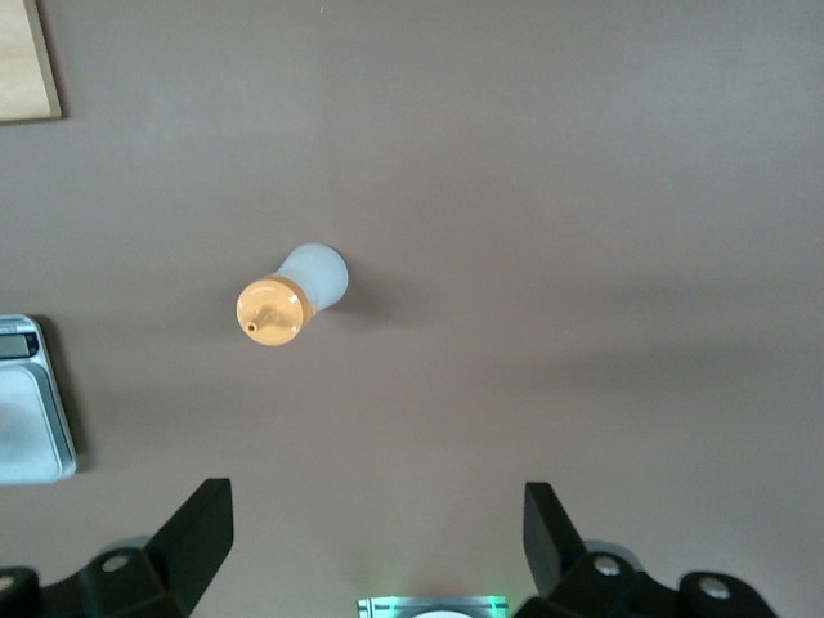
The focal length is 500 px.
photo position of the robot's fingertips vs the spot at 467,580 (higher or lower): higher
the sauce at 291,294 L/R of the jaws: left
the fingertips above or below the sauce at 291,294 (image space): below
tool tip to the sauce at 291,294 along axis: 22.3 centimeters
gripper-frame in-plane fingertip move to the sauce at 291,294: 8.1 centimeters left and 4.7 centimeters up
